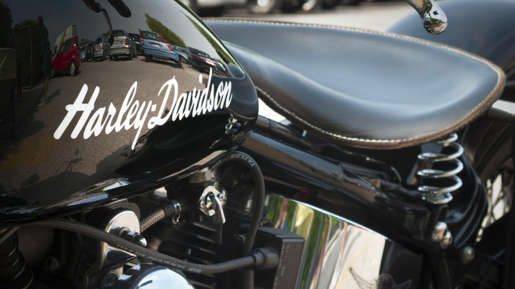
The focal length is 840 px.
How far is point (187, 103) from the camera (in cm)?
57.4
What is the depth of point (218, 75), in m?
0.60
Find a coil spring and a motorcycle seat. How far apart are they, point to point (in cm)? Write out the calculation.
Coil spring: at (441, 173), depth ~ 88.4 cm
Motorcycle seat: at (361, 82), depth ~ 91.3 cm
Offset in the image plane ~ 12.7 cm
Depth offset = 91.3 - 88.4 = 2.9 cm
Straight-line distance = sqrt(offset in the image plane**2 + depth offset**2) = sqrt(12.7**2 + 2.9**2) = 13.0 cm
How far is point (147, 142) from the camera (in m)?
0.56
